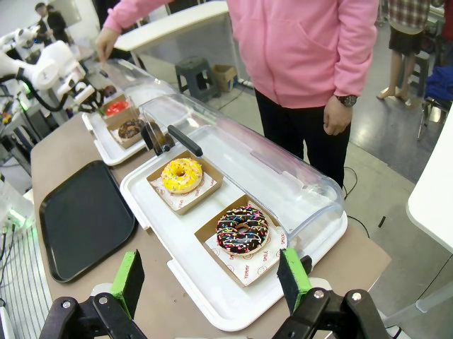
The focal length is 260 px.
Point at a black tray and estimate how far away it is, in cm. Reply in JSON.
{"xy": [87, 219], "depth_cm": 58.0}
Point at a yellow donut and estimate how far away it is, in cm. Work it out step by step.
Location: (181, 176)
Edges: (163, 182), (201, 169)
Size in pixels = √((201 − 163)² + (182 − 169)²) = 40 px
True size ≈ 9.1 cm
Depth = focal length × true size ÷ size in pixels = 260 × 9.1 ÷ 40 = 59.1 cm
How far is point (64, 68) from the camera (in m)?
0.697
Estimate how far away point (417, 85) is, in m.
1.987
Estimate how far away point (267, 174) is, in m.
0.400
